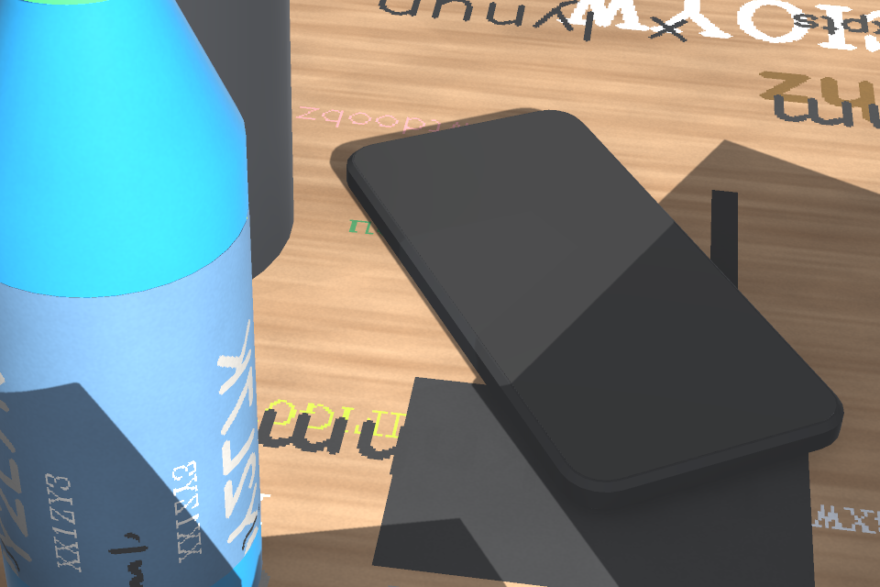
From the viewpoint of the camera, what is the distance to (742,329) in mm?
423

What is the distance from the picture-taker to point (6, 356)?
0.993ft

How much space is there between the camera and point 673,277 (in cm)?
43.9

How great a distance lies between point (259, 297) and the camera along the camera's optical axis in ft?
1.445

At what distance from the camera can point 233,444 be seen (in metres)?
0.328

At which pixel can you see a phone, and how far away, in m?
(589,310), 0.427 m

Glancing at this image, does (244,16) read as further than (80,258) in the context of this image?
Yes

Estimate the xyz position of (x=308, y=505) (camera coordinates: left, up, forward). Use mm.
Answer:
(29, -46, 381)

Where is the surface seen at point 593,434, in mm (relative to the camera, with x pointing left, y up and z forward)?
(-34, -31, 391)

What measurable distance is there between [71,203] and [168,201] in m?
0.016

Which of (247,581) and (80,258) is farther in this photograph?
(247,581)

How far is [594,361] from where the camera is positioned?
0.411 metres

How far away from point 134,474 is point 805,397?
0.165m

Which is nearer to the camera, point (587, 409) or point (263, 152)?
point (587, 409)

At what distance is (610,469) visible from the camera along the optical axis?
1.252 ft

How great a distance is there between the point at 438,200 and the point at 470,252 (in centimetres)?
2.5

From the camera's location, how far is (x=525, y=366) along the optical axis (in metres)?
0.409

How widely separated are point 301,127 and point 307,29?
5.8 cm
